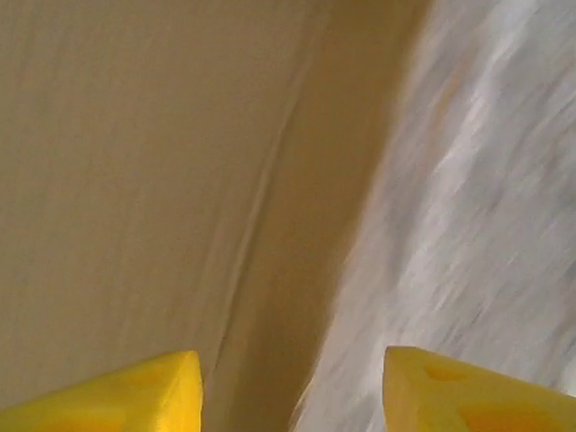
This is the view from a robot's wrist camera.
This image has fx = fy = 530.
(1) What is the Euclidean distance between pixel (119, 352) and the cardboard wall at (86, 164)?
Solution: 2.0 in
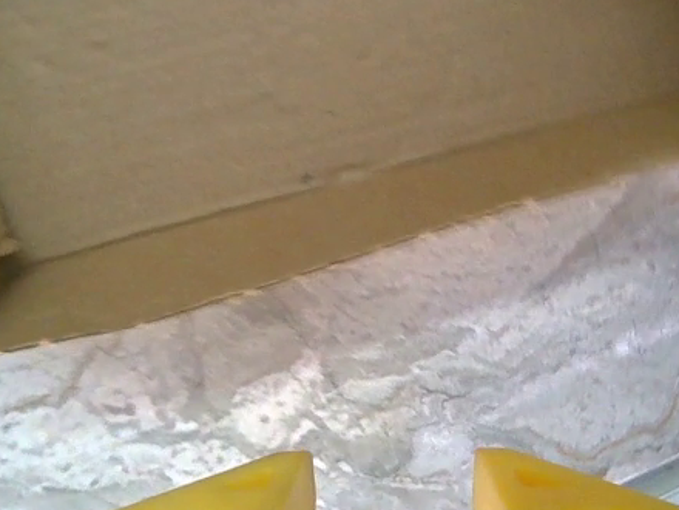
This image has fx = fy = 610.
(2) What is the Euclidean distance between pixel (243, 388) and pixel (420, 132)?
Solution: 2.9 in
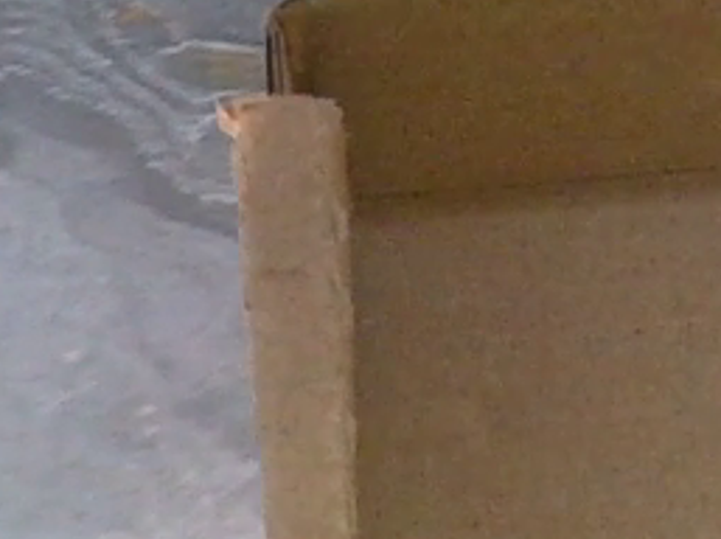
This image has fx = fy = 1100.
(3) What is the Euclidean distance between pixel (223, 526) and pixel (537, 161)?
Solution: 2.1 in
